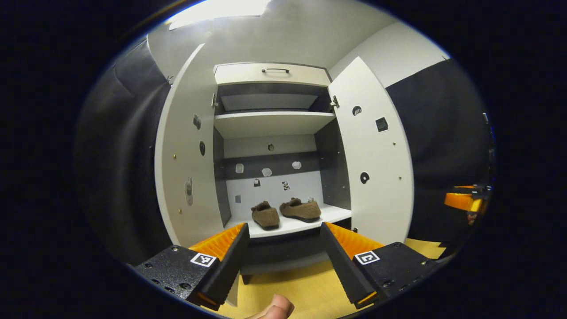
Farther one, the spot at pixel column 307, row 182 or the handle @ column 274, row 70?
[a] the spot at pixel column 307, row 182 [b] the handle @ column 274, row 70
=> [a]
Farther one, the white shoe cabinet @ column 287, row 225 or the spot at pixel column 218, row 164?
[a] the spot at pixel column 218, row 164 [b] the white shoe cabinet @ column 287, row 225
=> [a]
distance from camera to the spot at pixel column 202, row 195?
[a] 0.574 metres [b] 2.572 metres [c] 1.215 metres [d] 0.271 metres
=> [d]
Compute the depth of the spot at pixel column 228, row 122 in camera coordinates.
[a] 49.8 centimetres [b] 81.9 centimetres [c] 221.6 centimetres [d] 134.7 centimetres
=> [a]
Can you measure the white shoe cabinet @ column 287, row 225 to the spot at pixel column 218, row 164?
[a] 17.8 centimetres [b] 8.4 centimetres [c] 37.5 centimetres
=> [c]
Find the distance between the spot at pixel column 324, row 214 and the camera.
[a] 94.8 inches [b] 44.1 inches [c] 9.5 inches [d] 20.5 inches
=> [d]
